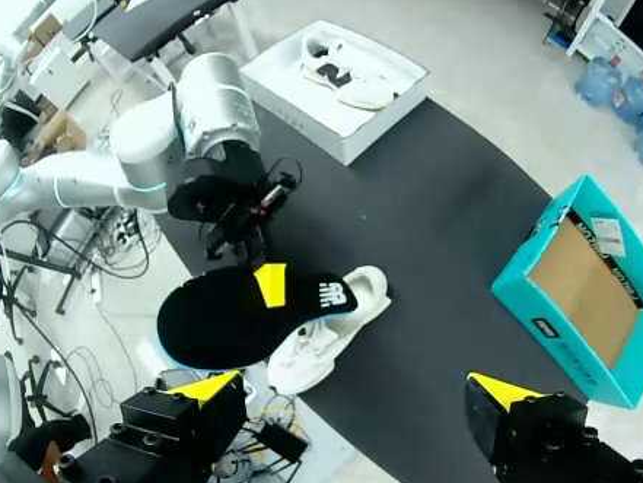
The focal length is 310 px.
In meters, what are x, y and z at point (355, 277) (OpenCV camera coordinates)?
(0.056, 0.061, 0.516)

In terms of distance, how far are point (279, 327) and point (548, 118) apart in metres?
2.110

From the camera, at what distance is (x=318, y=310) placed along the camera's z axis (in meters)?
0.322

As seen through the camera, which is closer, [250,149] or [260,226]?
[260,226]

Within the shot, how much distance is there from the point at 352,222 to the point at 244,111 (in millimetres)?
342

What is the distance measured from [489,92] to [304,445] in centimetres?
217.8

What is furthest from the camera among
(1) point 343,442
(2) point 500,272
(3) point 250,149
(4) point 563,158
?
(4) point 563,158

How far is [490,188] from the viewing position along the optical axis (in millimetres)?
609

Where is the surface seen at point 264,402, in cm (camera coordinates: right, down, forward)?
(-24.9, 64.8, 113.1)

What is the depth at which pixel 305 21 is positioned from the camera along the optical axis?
6.654 feet

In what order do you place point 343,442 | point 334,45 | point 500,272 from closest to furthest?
point 500,272 < point 334,45 < point 343,442

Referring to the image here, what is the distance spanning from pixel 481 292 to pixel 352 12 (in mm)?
2442

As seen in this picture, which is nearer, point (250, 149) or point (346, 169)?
point (250, 149)

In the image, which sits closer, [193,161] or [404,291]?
[193,161]

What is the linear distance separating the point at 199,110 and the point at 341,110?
460 mm

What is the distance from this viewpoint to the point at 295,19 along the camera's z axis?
6.751 ft

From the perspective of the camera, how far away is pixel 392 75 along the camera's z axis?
2.200 ft

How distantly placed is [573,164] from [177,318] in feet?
6.799

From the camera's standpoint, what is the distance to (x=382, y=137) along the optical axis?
26.77 inches

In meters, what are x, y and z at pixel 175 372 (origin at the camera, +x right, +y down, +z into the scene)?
(-0.623, 0.524, 1.101)

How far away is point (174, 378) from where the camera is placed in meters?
1.060

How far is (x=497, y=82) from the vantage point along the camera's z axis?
1606 millimetres

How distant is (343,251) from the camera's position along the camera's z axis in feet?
2.020
